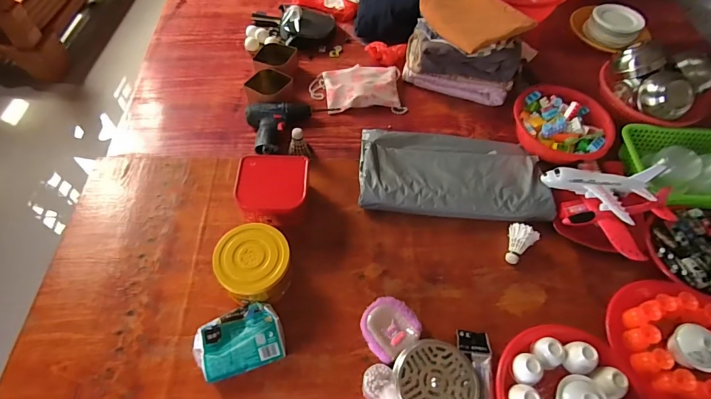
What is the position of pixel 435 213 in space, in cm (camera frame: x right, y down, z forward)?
(17.6, 3.1, 85.8)

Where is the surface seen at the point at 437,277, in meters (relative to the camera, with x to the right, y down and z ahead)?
(0.169, 0.160, 0.807)

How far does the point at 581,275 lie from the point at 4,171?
2225mm

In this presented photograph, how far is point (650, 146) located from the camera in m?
0.96

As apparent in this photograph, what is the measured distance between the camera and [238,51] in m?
1.18

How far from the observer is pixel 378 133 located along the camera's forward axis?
100.4cm

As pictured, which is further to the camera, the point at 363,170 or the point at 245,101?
the point at 245,101

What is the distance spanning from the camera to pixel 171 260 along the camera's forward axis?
2.688 ft

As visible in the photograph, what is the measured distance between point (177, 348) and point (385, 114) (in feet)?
2.41

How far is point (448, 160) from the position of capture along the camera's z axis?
0.96 m

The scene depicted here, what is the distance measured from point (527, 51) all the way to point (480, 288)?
2.502 ft

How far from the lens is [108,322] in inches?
29.19

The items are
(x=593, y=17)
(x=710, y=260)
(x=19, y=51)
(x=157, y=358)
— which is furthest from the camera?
(x=19, y=51)

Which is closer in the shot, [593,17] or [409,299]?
[409,299]

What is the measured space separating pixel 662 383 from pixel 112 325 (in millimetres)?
1014

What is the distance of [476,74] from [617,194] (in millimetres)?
433

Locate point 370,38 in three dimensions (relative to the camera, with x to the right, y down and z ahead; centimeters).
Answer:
(4.7, -49.3, 119.9)

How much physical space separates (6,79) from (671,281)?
2.52 metres

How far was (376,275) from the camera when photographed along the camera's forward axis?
0.81 metres

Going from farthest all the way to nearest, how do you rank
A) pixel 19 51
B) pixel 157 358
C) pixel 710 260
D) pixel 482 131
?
pixel 19 51 → pixel 482 131 → pixel 710 260 → pixel 157 358

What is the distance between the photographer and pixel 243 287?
0.71 m

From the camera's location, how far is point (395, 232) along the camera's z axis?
866 mm

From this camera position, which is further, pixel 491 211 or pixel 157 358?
pixel 491 211
